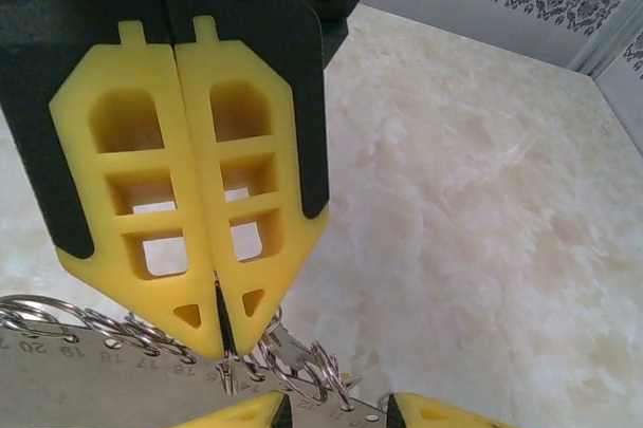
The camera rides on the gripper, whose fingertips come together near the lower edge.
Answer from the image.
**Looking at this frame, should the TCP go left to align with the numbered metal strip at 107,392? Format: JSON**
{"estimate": true}

